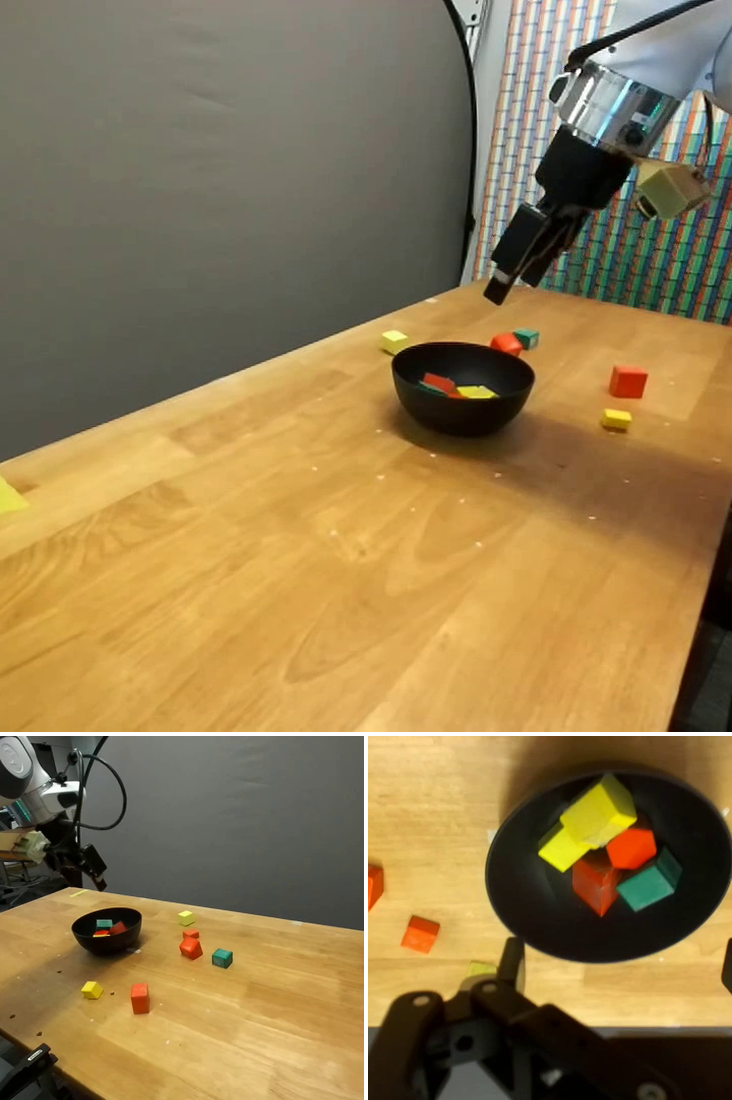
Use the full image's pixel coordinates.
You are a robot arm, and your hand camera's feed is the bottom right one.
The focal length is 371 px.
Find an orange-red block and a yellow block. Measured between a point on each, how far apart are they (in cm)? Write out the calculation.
Orange-red block: at (632, 848), depth ≈ 27.7 cm
Yellow block: at (590, 819), depth ≈ 25.4 cm
Difference across the image ≈ 3.7 cm
Depth difference = 27.7 - 25.4 = 2.3 cm
Distance = √(difference across the image² + depth difference²) = √(3.7² + 2.3²) = 4.4 cm
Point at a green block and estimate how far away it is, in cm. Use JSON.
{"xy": [646, 886], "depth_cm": 28.8}
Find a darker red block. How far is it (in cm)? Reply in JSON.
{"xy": [594, 882], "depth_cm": 29.7}
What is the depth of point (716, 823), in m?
0.236
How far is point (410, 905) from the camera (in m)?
0.357
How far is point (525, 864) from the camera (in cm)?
30.7
